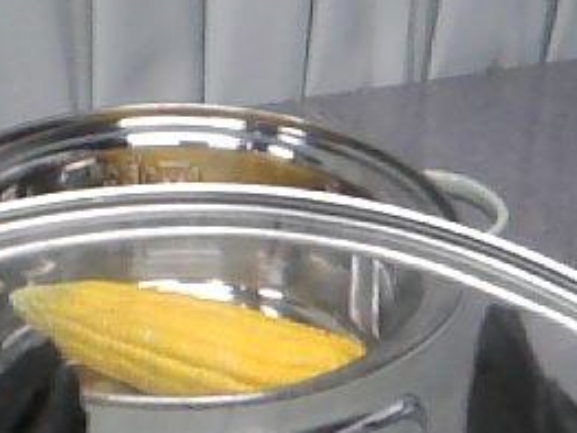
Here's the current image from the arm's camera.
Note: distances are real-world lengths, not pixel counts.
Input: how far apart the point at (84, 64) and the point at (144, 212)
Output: About 66.4 centimeters, straight-line.
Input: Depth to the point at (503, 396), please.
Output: The depth is 12.0 centimeters.
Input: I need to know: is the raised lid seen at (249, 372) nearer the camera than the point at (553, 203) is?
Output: Yes.
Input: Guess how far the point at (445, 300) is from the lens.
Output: About 41.0 centimeters from the camera.
